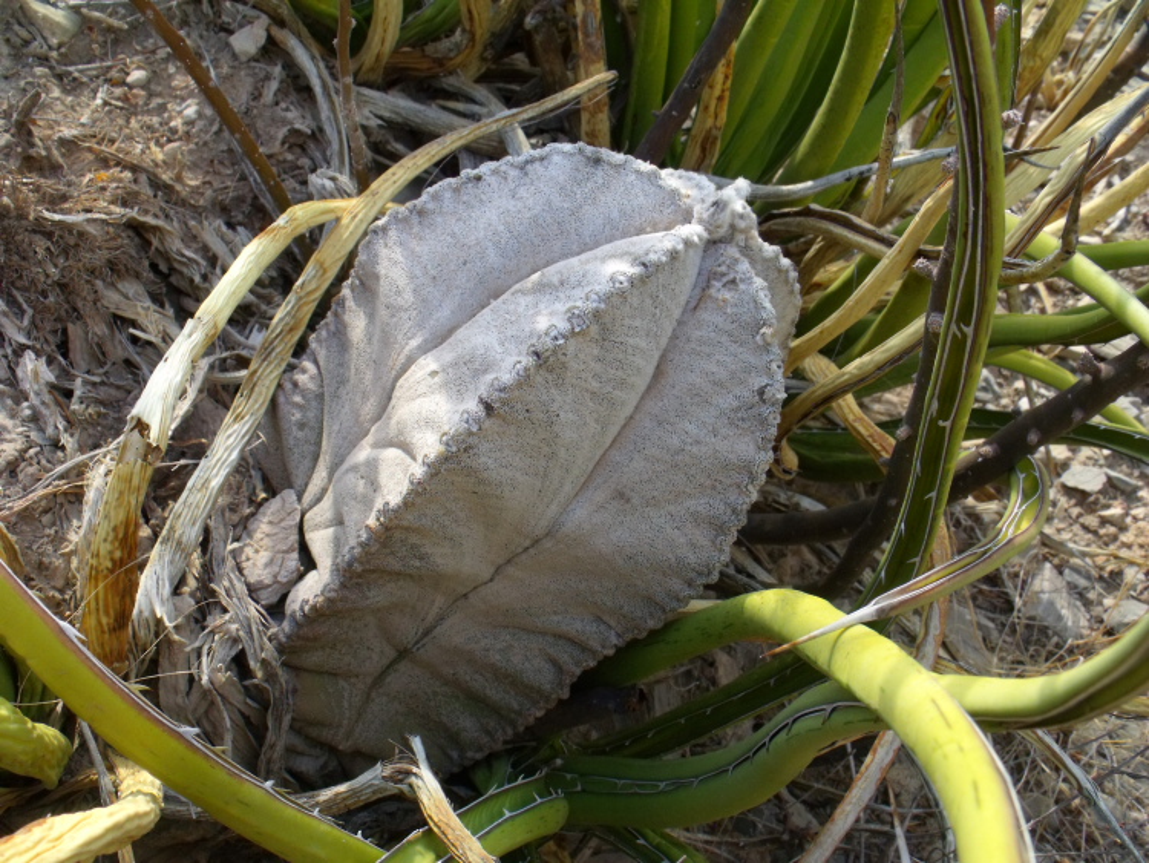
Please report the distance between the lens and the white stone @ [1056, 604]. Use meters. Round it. Roughly 0.51 m from the viewpoint.
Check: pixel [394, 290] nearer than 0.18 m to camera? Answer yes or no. no
